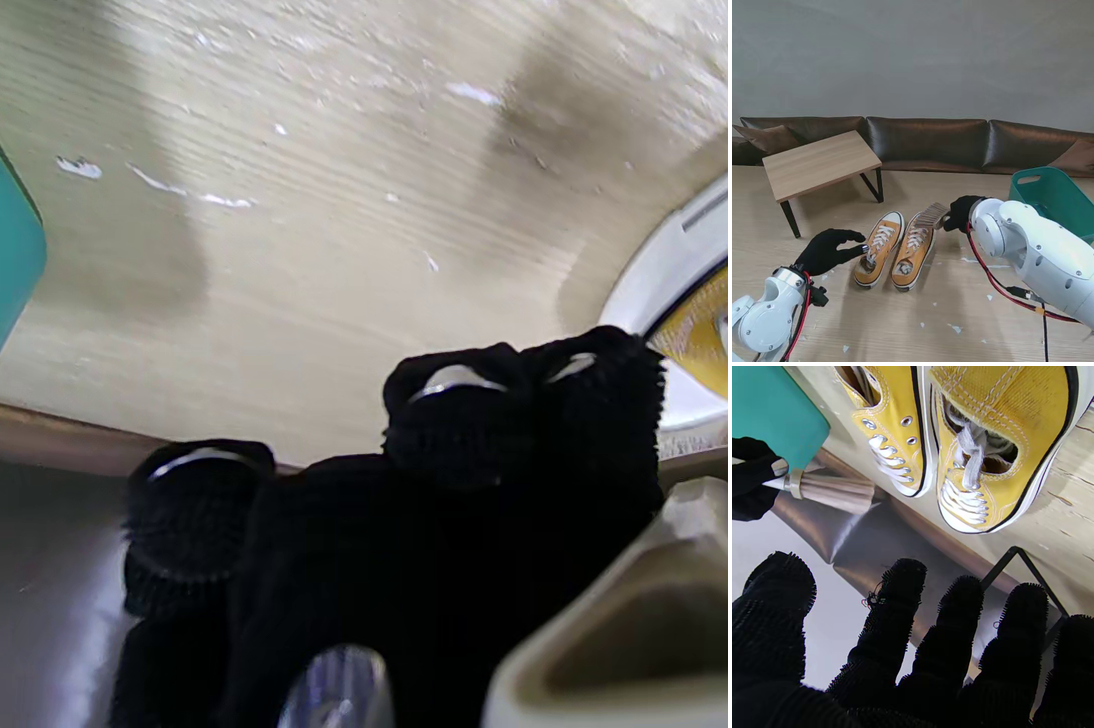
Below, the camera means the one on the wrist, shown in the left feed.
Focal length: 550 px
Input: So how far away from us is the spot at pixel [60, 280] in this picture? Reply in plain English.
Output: I'd estimate 27.1cm.
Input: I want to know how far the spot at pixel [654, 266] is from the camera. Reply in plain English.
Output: Maybe 18.3cm.
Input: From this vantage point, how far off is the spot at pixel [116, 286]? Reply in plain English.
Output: It's about 26.8cm away.
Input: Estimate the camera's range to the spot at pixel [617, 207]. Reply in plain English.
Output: It's 18.9cm away.
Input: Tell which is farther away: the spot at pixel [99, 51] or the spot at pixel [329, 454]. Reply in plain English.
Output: Probably the spot at pixel [329, 454].
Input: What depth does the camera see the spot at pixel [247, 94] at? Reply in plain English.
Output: Close to 18.1cm.
